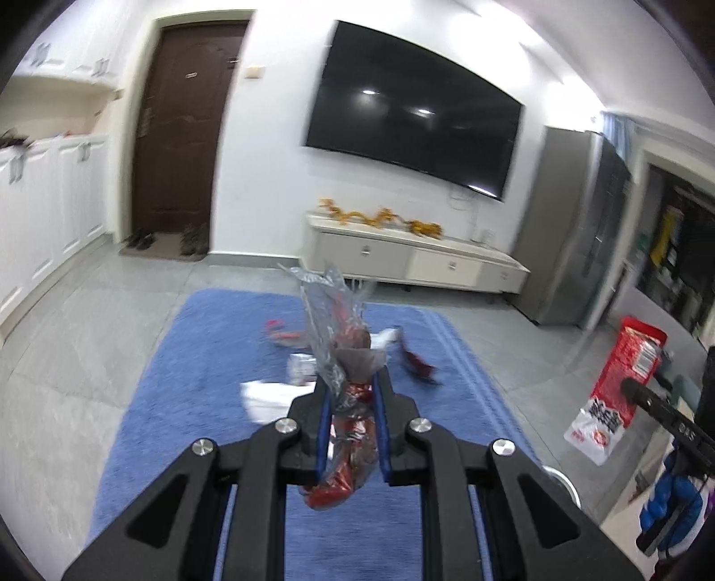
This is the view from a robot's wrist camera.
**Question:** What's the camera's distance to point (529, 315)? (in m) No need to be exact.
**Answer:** around 2.0 metres

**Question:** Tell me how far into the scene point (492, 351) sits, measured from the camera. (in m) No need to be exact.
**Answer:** around 1.5 metres

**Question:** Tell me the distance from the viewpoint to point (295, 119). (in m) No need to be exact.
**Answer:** around 1.3 metres

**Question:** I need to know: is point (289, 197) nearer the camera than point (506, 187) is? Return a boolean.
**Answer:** true

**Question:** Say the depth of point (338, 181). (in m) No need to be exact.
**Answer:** around 1.6 metres

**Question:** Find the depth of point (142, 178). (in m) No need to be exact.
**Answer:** around 1.6 metres

